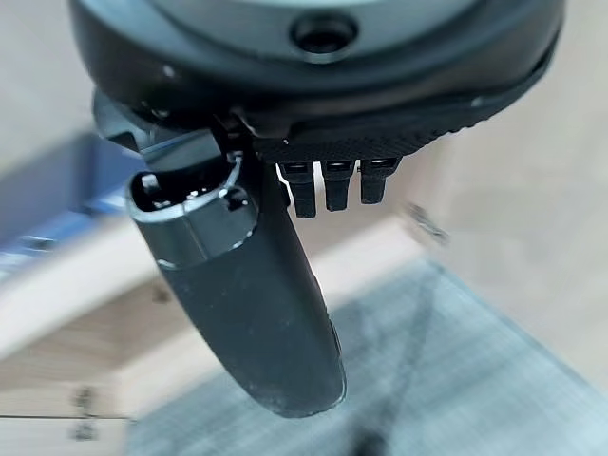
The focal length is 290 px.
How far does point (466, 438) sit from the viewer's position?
1.730 feet

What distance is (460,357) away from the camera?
23.18 inches

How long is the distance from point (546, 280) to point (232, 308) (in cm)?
43.8

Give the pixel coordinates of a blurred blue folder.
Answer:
(47, 203)

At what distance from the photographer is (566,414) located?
50.1 centimetres

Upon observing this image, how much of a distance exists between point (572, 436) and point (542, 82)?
596 millimetres

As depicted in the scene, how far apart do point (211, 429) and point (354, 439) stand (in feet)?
1.012

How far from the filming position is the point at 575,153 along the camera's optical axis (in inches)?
9.73

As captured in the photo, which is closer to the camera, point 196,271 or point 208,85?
point 208,85

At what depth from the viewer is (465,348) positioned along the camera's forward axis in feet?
1.947

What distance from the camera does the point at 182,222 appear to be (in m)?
0.074

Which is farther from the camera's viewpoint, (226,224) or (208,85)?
(226,224)

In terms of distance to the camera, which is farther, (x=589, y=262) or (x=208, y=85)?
(x=589, y=262)

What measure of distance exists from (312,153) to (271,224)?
0.027 meters

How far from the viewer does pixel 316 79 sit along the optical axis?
49 mm

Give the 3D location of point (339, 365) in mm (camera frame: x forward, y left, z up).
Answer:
(148, -19, -65)

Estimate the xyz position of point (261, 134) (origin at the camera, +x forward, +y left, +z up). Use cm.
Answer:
(6.3, 0.9, 2.3)

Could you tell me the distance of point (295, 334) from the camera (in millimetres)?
119
